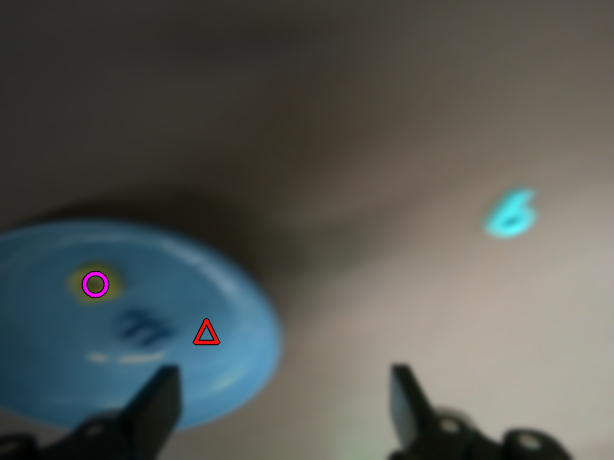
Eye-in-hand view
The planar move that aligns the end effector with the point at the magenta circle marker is 12 cm left and 3 cm up.
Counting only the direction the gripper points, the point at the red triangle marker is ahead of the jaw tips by 10 cm.
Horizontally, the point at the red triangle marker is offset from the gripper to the left.
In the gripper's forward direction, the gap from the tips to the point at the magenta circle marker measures 7 cm.
